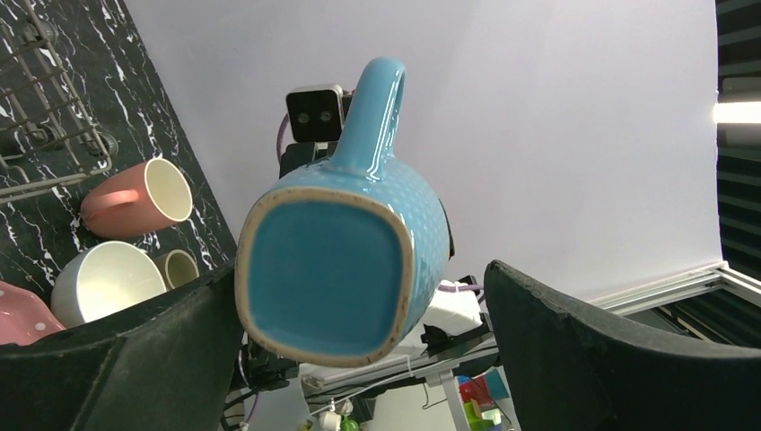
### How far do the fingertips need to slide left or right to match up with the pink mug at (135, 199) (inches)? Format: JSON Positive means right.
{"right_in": -10.4}

